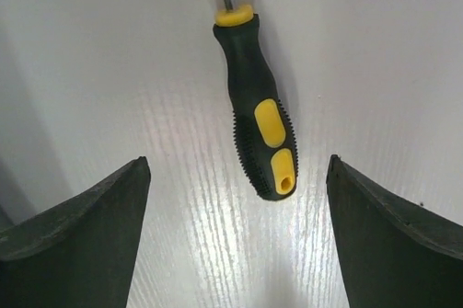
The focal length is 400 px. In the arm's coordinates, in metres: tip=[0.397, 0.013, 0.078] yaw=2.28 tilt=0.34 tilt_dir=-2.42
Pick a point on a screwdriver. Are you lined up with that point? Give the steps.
Screwdriver: at (263, 135)
Where the gripper would land: (238, 111)
Gap right in the image ≈ 0.011 m
Gap up in the image ≈ -0.010 m
Image right, in the arm's axes = (cos(yaw), sin(yaw)) = (cos(2.28), sin(2.28)) = (-0.651, 0.759)
Image up, in the arm's axes = (-sin(yaw), cos(yaw)) = (-0.759, -0.651)
Move = gap right × image right + gap up × image up = 0.011 × (-0.651, 0.759) + (-0.010) × (-0.759, -0.651) = (0.000, 0.015) m
Goal = tip + move = (0.397, 0.013) + (0.000, 0.015) = (0.397, 0.028) m
Length of the move = √(0.000² + 0.015²) = 0.015 m
Lined up (within 0.02 m)? 0.015 < 0.02, so yes
